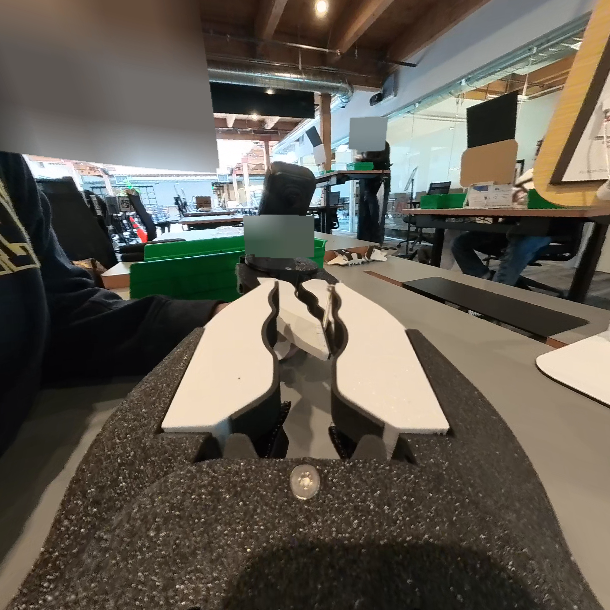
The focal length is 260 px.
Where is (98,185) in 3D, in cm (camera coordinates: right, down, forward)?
(-399.6, -230.3, 494.1)

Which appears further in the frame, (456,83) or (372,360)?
(456,83)

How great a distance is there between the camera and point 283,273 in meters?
0.229

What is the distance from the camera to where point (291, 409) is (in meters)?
0.221

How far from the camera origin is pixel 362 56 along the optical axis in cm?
439.7

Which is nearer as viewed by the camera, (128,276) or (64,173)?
(128,276)

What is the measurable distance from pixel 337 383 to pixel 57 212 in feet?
5.213

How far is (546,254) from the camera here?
181.9 centimetres

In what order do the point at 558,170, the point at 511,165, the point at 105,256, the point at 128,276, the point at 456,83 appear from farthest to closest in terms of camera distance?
1. the point at 456,83
2. the point at 511,165
3. the point at 105,256
4. the point at 128,276
5. the point at 558,170

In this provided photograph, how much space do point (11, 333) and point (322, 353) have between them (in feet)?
0.799

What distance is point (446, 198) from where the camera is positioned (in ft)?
6.477

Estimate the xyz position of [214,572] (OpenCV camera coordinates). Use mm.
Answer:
(-13, 40, 38)

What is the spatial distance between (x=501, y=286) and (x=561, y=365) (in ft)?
0.920

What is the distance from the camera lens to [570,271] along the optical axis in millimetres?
2786

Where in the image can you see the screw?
(328, 305)

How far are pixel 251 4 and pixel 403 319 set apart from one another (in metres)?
5.137

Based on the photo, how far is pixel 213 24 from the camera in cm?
370.1

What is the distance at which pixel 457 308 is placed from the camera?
0.415 meters
